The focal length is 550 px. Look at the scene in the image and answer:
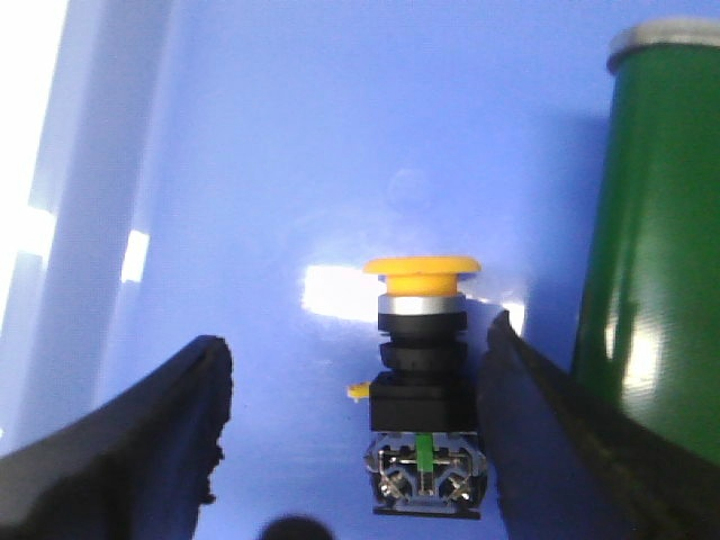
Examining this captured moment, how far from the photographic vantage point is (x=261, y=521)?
202 millimetres

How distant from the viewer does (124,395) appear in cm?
8.8

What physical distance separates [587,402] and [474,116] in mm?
136

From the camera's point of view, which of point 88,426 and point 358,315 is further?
point 358,315

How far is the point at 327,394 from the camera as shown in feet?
0.665

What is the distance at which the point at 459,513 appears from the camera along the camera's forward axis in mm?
167

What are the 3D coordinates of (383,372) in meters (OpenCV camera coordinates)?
(0.007, 0.041, 0.176)

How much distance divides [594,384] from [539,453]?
1.71 inches

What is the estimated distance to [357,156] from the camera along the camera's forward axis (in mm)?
210

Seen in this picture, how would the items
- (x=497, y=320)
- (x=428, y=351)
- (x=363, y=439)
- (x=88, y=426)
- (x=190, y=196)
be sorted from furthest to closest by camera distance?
(x=190, y=196) > (x=363, y=439) > (x=428, y=351) > (x=497, y=320) > (x=88, y=426)

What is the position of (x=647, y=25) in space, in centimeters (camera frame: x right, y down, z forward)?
(6.7, -5.1, 12.9)

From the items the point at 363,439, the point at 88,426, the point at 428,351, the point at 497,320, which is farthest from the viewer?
the point at 363,439

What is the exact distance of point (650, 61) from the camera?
0.128 meters

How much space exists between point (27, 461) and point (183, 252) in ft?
0.505

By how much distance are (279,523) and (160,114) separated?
0.164 meters

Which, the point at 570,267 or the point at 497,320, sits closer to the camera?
the point at 497,320

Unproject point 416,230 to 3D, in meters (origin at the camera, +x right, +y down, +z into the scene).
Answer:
(0.021, -0.005, 0.203)

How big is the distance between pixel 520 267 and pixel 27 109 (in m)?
0.205

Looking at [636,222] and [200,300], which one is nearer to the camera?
[636,222]

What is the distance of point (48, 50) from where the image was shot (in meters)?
0.231

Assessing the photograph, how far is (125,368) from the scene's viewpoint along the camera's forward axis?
0.215m

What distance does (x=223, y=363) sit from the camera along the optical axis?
0.111 metres

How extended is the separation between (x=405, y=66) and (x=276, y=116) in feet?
0.176
